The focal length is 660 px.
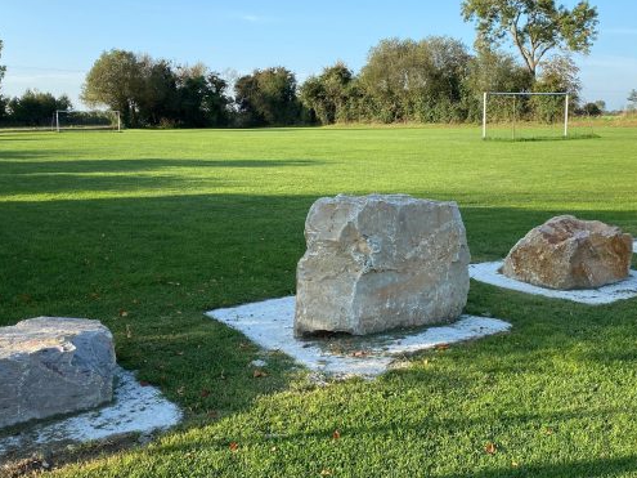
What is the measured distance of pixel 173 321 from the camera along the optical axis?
576cm

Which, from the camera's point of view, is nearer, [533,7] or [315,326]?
[315,326]

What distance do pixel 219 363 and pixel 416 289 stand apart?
177 cm

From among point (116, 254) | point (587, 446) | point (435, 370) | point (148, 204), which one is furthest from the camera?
point (148, 204)

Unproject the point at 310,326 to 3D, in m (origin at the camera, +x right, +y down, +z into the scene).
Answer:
(-0.06, 0.70, 5.31)

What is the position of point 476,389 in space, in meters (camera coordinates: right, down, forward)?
(1.01, 0.96, 4.21)

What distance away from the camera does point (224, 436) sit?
365 centimetres

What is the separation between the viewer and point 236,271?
759 cm

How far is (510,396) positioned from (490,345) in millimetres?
930

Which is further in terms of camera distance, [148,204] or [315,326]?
[148,204]

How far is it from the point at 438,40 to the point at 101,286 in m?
69.4

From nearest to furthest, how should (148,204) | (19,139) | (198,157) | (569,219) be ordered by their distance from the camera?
(569,219), (148,204), (198,157), (19,139)

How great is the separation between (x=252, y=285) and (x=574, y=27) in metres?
60.2

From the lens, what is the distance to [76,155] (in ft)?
88.9

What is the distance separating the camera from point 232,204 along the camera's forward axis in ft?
42.3

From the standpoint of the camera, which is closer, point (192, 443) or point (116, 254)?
point (192, 443)

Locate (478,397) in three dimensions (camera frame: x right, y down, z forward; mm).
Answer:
(993, 984, 4098)

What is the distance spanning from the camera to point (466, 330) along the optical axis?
5413 millimetres

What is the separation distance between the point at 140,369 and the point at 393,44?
2871 inches

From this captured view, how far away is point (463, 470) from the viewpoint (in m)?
3.26

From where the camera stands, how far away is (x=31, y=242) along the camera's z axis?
30.2ft

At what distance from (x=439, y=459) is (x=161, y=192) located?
12187 millimetres

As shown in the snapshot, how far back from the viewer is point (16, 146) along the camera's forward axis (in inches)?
1313
